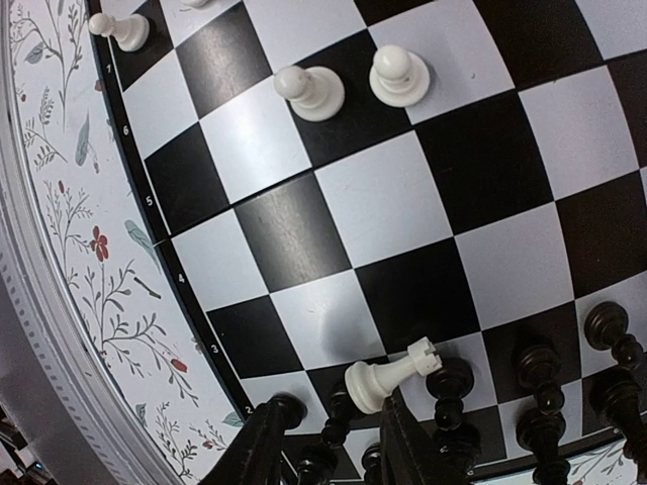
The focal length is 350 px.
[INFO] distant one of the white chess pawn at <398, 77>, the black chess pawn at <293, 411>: black chess pawn
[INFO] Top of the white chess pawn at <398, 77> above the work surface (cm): 4.3
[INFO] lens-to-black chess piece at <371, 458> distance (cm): 11.3
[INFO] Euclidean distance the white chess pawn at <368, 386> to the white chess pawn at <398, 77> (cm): 8.4
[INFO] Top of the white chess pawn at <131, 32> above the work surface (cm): 4.1
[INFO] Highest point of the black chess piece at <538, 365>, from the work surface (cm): 4.2
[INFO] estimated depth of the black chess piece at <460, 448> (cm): 10.1
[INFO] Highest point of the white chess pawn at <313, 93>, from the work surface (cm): 4.2
